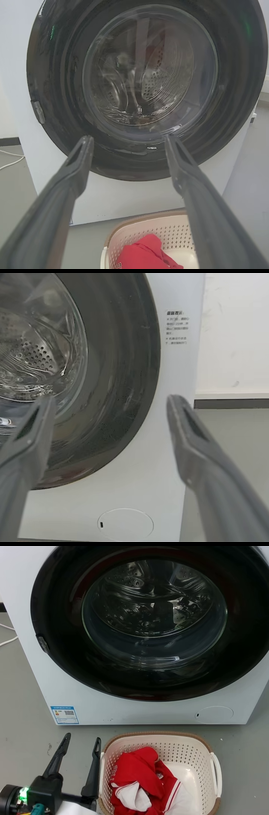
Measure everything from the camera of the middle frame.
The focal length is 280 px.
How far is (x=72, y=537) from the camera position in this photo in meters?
0.614

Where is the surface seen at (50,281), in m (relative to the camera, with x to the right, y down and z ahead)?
(-0.114, -0.172, 0.363)

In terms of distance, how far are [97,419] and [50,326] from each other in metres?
0.167

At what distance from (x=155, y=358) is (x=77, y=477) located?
0.248 metres

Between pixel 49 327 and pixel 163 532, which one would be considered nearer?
pixel 49 327

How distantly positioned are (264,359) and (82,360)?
808 mm

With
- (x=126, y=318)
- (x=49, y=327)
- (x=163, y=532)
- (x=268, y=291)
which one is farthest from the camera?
(x=268, y=291)

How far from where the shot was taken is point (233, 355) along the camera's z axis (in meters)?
1.006

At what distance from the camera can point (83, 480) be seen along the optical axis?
527 millimetres

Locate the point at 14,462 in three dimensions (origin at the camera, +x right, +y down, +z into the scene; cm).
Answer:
(-3.7, 1.7, 8.5)

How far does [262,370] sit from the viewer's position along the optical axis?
3.389 ft

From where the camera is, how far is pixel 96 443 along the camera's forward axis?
0.437 meters

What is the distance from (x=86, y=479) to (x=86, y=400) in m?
0.179

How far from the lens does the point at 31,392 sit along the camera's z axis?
0.489 metres

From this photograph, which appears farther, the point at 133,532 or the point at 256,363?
the point at 256,363

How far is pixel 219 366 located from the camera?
40.52 inches

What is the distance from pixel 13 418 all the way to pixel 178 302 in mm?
329

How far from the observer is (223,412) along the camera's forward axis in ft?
3.590

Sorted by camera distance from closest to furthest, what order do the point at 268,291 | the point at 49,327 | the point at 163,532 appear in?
the point at 49,327, the point at 163,532, the point at 268,291

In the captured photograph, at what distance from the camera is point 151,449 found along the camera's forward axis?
19.19 inches

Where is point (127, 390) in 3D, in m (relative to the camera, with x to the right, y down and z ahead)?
(-0.011, -0.024, 0.383)

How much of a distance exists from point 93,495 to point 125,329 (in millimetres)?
341

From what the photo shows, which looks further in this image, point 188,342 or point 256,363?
point 256,363
